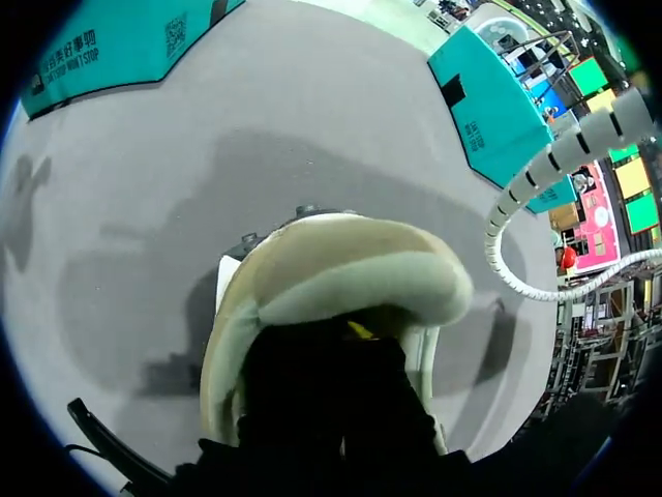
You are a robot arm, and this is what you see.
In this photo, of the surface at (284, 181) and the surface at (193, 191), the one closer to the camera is the surface at (193, 191).
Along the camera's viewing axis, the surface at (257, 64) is one hundred sixty-seven millimetres out.
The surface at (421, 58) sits three hundred twenty-four millimetres from the camera.
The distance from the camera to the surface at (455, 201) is two hundred thirty millimetres.
